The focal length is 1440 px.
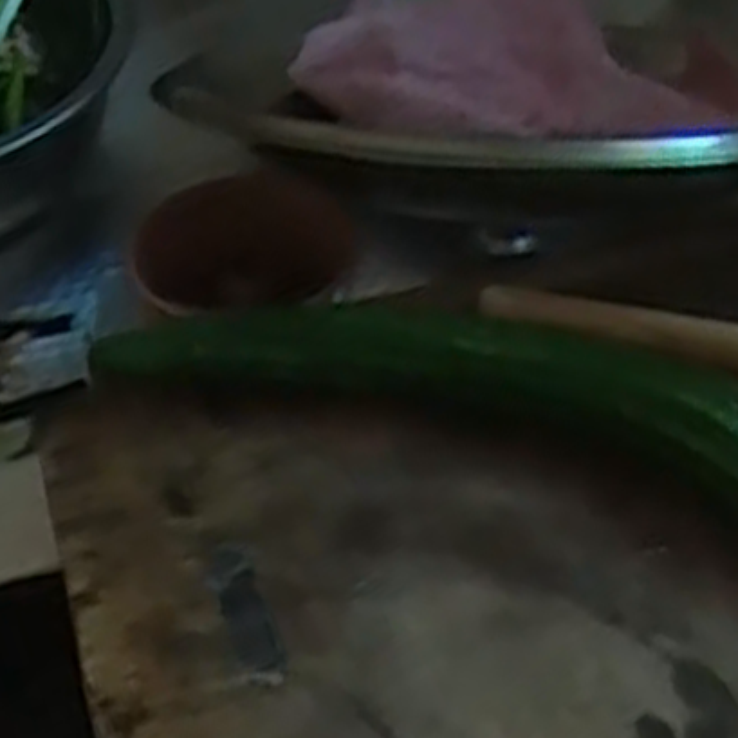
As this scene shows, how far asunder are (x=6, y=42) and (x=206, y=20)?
0.15m

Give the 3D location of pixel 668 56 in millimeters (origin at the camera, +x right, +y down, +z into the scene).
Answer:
(163, -170, 784)

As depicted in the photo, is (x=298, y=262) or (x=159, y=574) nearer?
(x=159, y=574)

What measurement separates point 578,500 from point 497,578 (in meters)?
0.04

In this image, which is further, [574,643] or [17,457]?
[17,457]

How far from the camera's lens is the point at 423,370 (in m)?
0.54

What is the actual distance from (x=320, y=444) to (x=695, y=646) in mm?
145

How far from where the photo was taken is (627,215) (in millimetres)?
662

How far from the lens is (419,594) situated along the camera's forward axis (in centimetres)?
49.4

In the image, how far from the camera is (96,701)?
0.46 metres

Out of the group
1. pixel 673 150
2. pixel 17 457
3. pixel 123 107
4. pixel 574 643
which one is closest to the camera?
pixel 574 643

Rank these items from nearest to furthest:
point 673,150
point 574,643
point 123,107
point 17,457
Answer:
1. point 574,643
2. point 673,150
3. point 17,457
4. point 123,107

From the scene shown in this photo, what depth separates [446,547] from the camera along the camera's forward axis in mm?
506

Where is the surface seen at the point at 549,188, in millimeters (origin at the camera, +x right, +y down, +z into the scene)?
(86, -86, 688)

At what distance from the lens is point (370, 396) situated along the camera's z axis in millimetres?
536

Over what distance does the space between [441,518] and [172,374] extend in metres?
0.11

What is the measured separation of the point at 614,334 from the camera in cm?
54.2

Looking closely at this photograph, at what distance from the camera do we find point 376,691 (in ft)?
1.54

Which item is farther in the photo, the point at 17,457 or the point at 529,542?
the point at 17,457

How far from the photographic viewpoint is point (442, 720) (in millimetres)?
461

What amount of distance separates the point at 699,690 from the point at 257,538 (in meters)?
0.15

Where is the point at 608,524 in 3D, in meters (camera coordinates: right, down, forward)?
(0.083, 0.053, 0.515)

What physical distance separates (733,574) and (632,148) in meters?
0.16
